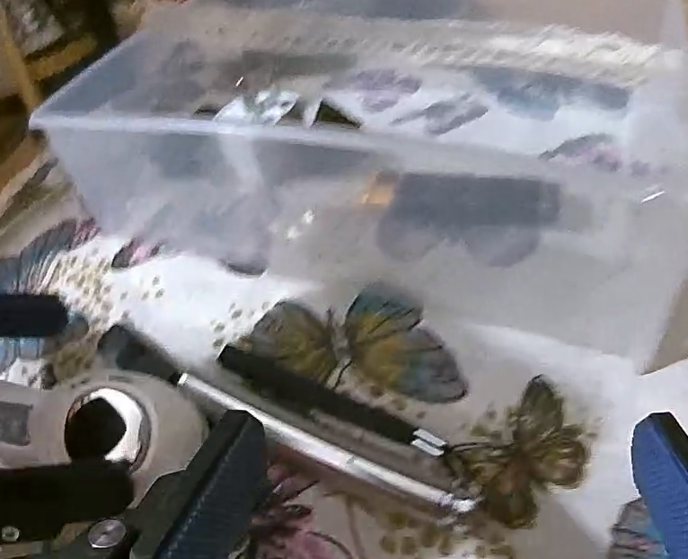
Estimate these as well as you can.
the surface at (236, 421) ↔ the surface at (341, 304) distance:
97 mm
the surface at (468, 377) ↔ the surface at (425, 302) distance:
32 mm
the surface at (410, 130) ↔ the surface at (304, 225) distance:
111 mm
nearer of the surface at (30, 246) and the surface at (425, 302):
the surface at (425, 302)
the surface at (236, 421) distance from viewpoint:
108 mm
camera-to-surface at (304, 225) distance:
186 mm
the surface at (468, 377) distance from viewpoint:
172 mm
